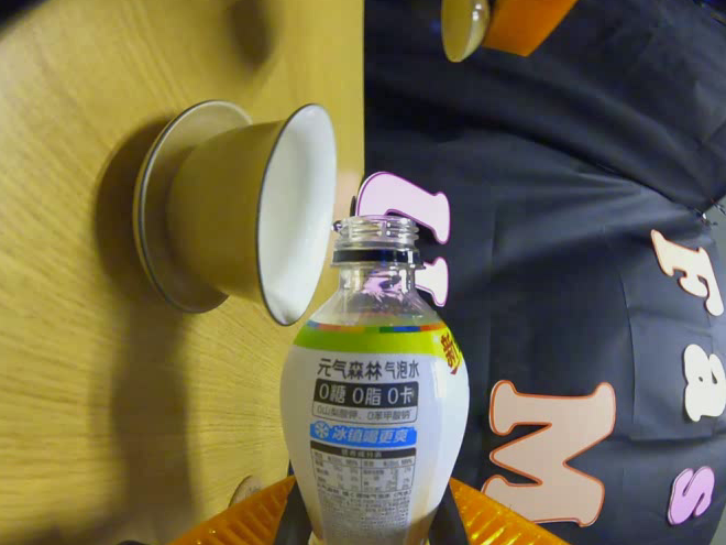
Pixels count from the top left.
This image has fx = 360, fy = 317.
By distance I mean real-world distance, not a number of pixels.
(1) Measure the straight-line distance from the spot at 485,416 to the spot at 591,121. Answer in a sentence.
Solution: It's about 89.8 cm.
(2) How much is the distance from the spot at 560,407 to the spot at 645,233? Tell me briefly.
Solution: Roughly 76.6 cm.
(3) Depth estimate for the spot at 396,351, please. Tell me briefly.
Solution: Somewhere near 9.1 cm.
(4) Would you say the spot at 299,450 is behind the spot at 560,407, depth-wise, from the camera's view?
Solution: Nope
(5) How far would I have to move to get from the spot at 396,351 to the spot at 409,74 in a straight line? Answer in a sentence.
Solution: I'd say 85.7 cm.
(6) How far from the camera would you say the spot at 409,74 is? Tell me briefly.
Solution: Somewhere near 72.2 cm.
